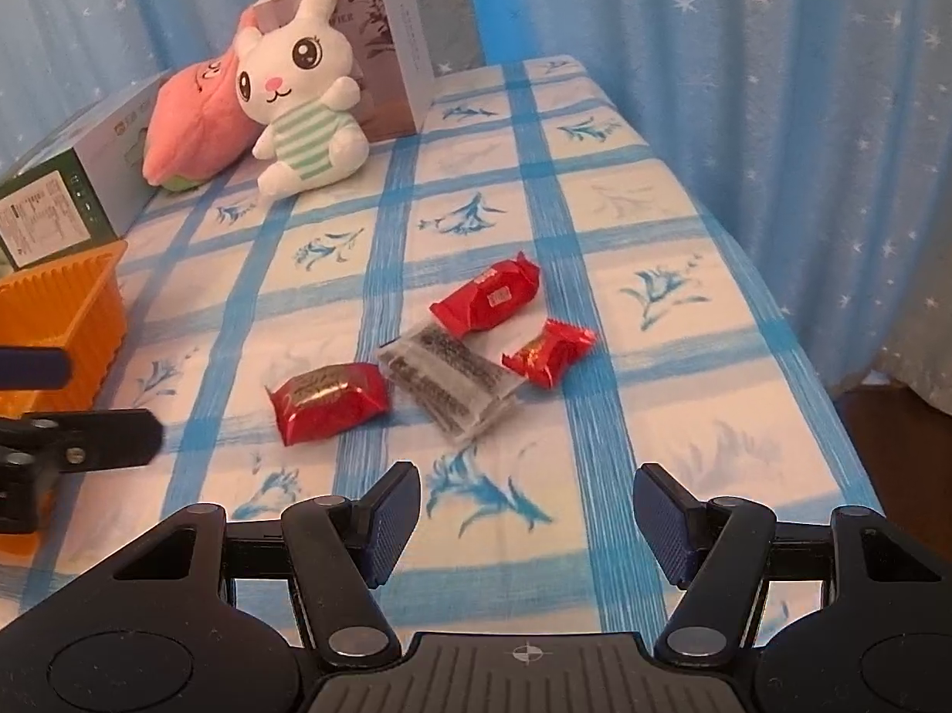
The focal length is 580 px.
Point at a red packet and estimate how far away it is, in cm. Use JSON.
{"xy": [486, 295], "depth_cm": 33.4}
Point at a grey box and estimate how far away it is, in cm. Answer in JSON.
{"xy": [390, 43], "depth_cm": 49.2}
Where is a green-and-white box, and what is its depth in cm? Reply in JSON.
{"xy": [66, 190], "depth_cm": 47.4}
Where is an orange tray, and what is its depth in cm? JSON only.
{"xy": [46, 313], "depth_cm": 39.8}
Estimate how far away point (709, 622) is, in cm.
6.1
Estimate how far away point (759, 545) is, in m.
0.08
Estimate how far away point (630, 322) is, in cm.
33.0
